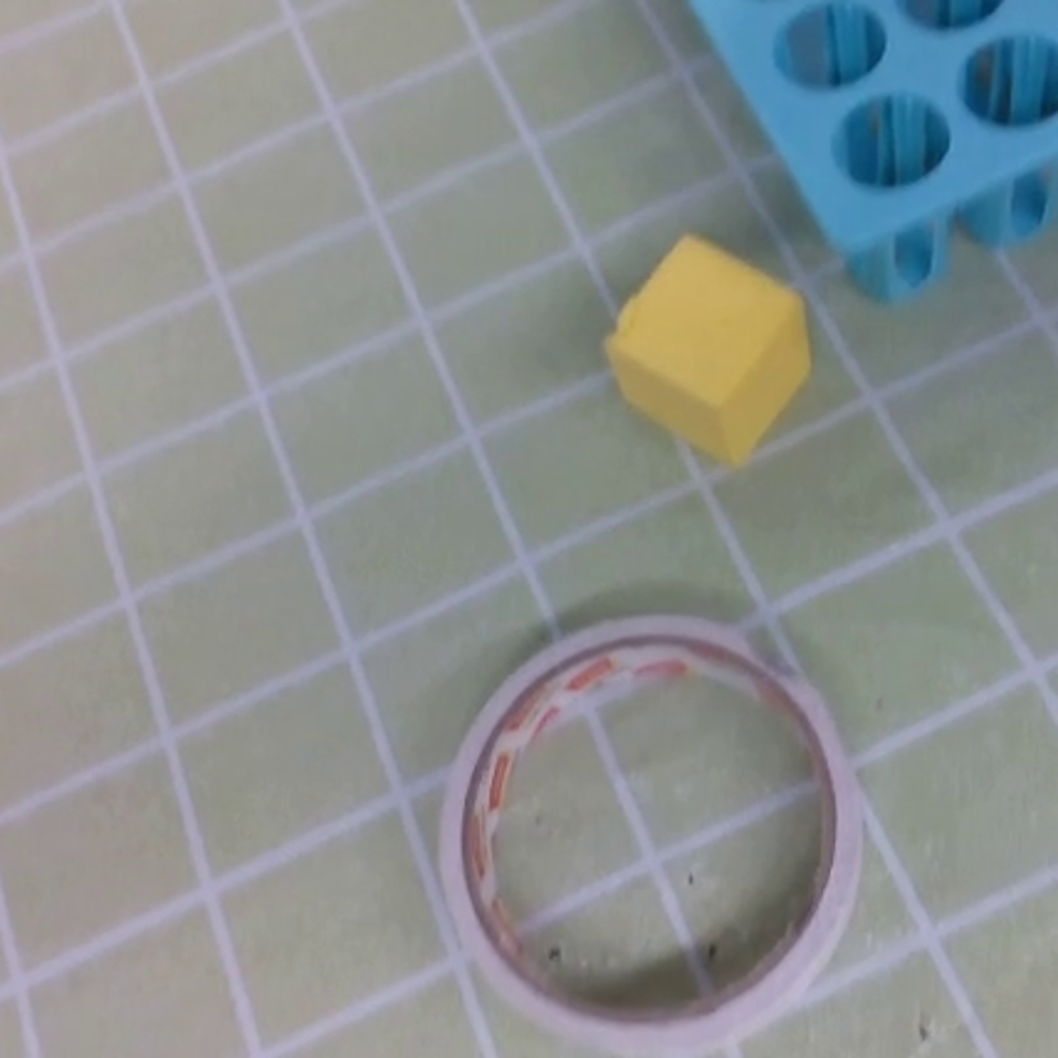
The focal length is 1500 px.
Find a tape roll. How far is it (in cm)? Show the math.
Pixel: (646, 648)
Endpoints: (441, 837), (861, 837)
Span in pixels = 861 − 441 = 420 px
Physical span ≈ 9.2 cm
Depth = focal length × physical span / span in pixels = 1500 × 9.2 / 420 = 32.9 cm
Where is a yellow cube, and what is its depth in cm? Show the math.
Pixel: (705, 352)
Endpoints: (634, 300), (789, 397)
Span in pixels = √((789 − 634)² + (397 − 300)²) = 183 px
Physical span ≈ 4.7 cm
Depth = focal length × physical span / span in pixels = 1500 × 4.7 / 183 = 38.5 cm
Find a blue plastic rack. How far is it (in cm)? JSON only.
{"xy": [980, 58], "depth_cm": 37.0}
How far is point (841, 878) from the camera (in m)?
0.319
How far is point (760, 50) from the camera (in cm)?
37.6
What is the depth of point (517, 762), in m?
0.357
